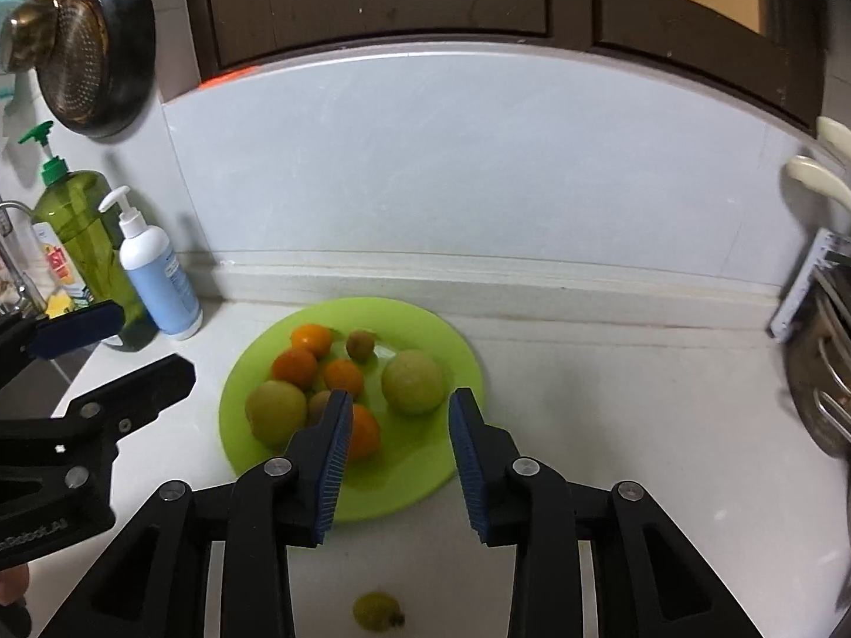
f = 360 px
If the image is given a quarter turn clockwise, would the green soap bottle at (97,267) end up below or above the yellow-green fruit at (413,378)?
Above.
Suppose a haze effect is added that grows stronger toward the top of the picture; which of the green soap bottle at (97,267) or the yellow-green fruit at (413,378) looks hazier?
The green soap bottle.
